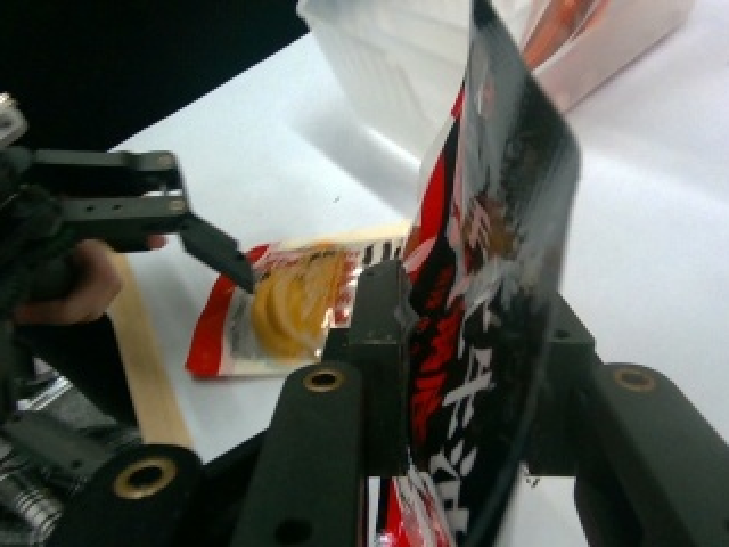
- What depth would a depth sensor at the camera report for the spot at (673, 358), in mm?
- It's 189mm away.
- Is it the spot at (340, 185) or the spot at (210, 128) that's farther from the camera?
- Probably the spot at (210, 128).
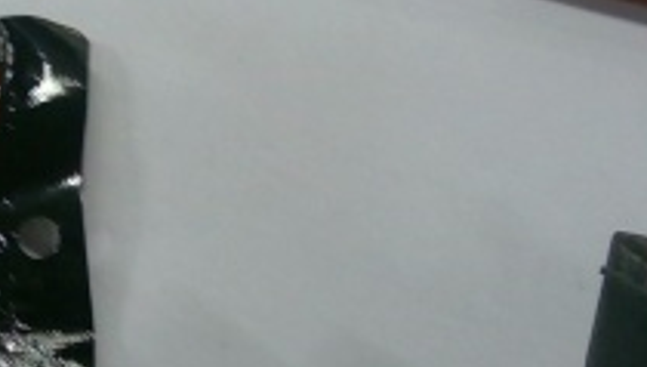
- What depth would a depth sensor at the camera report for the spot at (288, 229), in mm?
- It's 145mm away.
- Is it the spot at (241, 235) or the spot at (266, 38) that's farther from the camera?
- Probably the spot at (266, 38).
